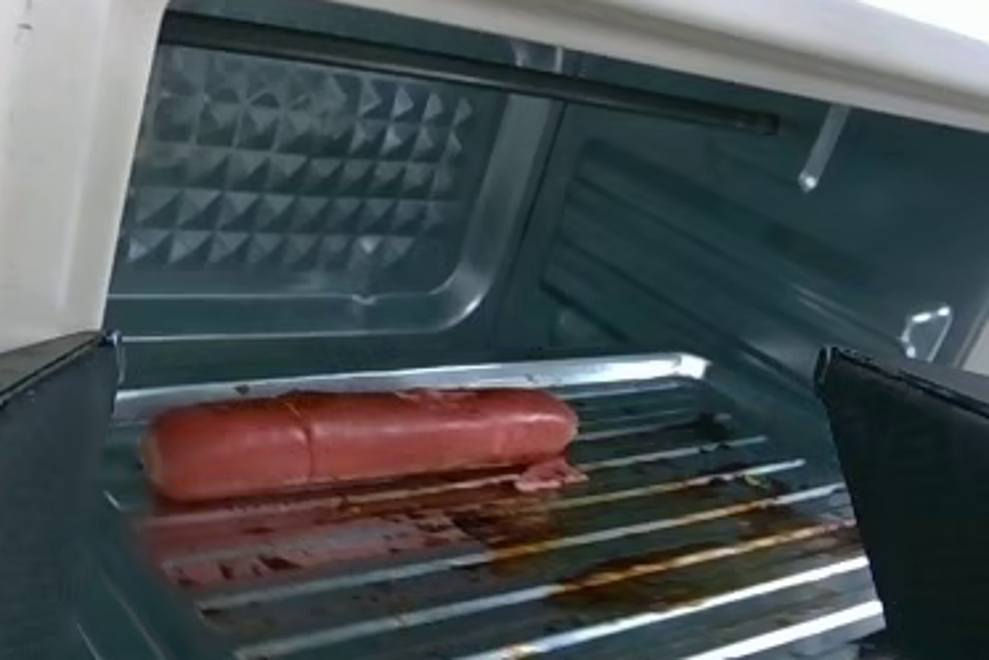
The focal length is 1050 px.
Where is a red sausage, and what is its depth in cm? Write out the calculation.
Position in the image: (303, 438)
Edges: (354, 392), (364, 479)
Apparent size = sqrt((364 - 354)^2 + (479 - 392)^2) = 88 px
True size: about 2.2 cm
Depth = focal length * true size / apparent size = 1050 * 2.2 / 88 = 26.2 cm
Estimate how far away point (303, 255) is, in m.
0.39
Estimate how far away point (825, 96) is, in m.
0.18
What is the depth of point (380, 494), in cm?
25.1
